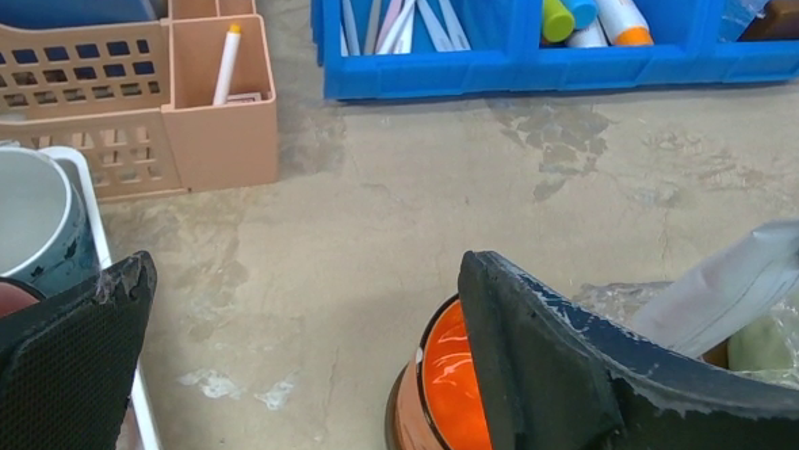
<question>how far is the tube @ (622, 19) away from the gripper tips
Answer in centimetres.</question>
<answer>43.9</answer>
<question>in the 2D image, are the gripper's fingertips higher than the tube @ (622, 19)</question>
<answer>no</answer>
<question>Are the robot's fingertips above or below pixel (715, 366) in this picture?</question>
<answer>above</answer>
